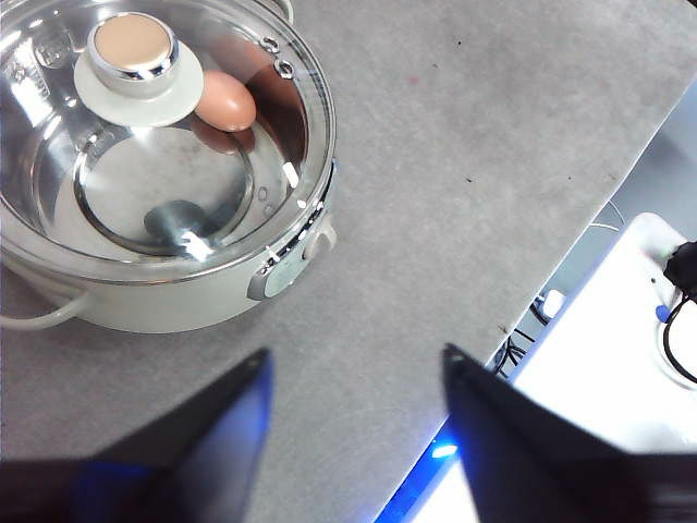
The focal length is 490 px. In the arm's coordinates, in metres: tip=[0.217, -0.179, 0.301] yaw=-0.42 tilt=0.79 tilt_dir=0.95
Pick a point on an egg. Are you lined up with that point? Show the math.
Egg: at (225, 101)
Spot straight below the gripper: (285, 439)
Offset right in the image ~ -0.067 m
Offset up in the image ~ 0.250 m
Image right, in the arm's axes = (cos(yaw), sin(yaw)) = (cos(-0.42), sin(-0.42)) = (0.913, -0.408)
Image up, in the arm's axes = (-sin(yaw), cos(yaw)) = (0.408, 0.913)
Move = offset right * image right + offset up * image up = -0.067 * (0.913, -0.408) + 0.250 * (0.408, 0.913) = (0.041, 0.256) m
Target = tip + move = (0.217, -0.179) + (0.041, 0.256) = (0.258, 0.077) m
Distance to move = sqrt(0.041**2 + 0.256**2) = 0.259 m
Lined up (within 0.02 m)? 0.259 >= 0.02, so no
